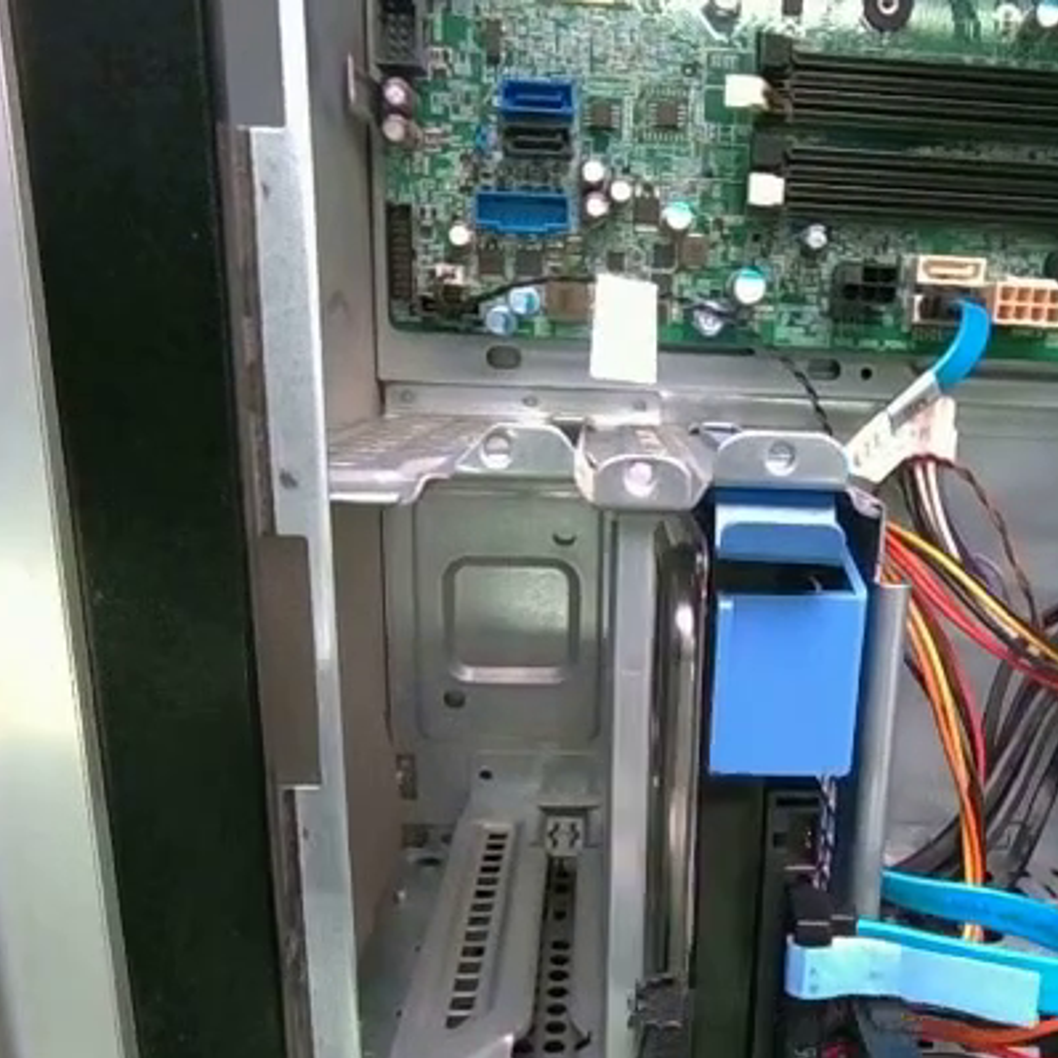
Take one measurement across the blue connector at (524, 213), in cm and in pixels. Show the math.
Physical span ~ 2.3 cm
Edges: (474, 213), (570, 213)
Span in the image = 570 - 474 = 96 px
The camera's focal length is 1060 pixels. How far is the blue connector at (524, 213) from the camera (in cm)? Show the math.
Distance = focal length * physical span / span in the image = 1060 * 2.3 / 96 = 25.4 cm
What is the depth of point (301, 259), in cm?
11.7
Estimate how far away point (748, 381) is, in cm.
27.8
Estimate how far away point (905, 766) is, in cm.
31.6
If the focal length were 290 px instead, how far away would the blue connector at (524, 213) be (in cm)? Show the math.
Distance = focal length * physical span / span in the image = 290 * 2.3 / 96 = 6.9 cm
